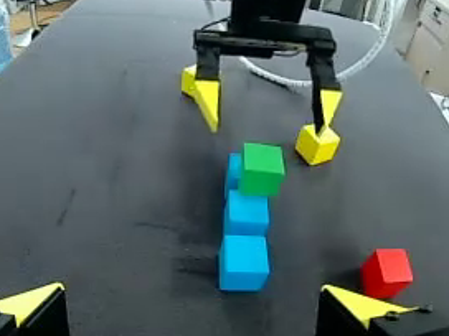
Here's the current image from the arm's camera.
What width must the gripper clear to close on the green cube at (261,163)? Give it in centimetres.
My estimate is 3.1 cm.
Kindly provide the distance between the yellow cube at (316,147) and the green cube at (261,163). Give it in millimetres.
About 104 mm.
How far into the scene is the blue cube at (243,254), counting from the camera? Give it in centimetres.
Somewhere near 23.2 cm.
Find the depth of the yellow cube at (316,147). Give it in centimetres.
It's roughly 33.1 cm from the lens.
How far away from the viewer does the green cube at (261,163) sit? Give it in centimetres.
It's about 25.6 cm away.
